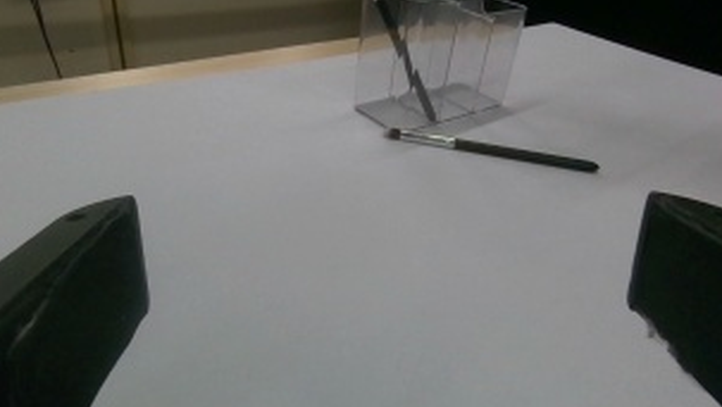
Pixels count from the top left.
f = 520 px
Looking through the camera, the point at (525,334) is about 23.7 cm away.
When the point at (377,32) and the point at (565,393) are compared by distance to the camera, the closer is the point at (565,393).
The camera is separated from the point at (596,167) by 36.9 cm.
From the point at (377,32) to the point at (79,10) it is 125.2 cm.
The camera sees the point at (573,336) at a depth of 23.8 cm.
